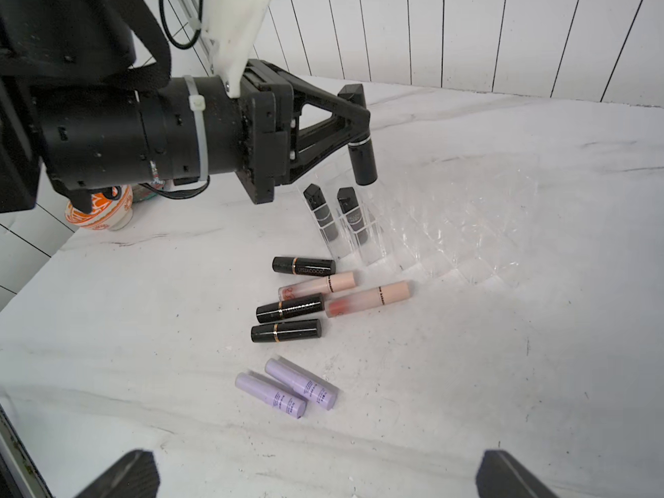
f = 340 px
In pixel coordinates with the origin at the top-left and y increasing downward, which has the smaller y value: the black lipstick near column 363, row 162 or the loose lipsticks near column 290, row 307?
the black lipstick
Which of the loose lipsticks near column 290, row 307 or the black lipstick near column 363, row 162 sits with a smaller gap to the image's upper border?
the black lipstick
